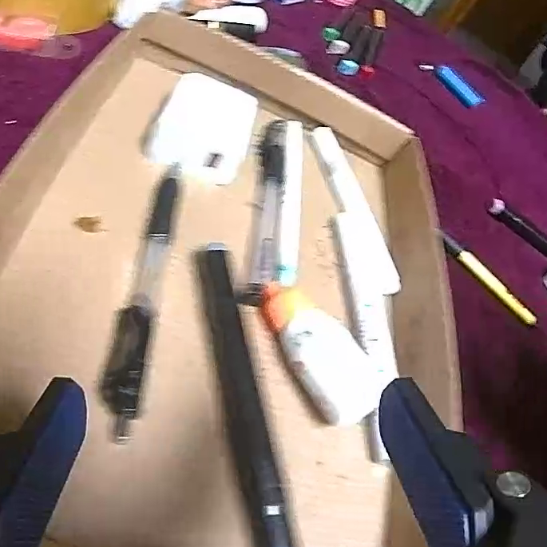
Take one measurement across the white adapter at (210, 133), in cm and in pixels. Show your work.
True span ≈ 5.1 cm
Edges: (159, 110), (248, 150)
Apparent span = √((248 - 159)² + (150 - 110)²) = 98 px
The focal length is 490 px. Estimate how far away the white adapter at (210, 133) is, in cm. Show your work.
Distance = focal length · true span / apparent span = 490 · 5.1 / 98 = 25.5 cm
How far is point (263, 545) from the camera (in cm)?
15.4
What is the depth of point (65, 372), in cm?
17.4
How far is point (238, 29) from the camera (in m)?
0.353
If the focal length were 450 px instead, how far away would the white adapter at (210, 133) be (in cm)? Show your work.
Distance = focal length · true span / apparent span = 450 · 5.1 / 98 = 23.4 cm
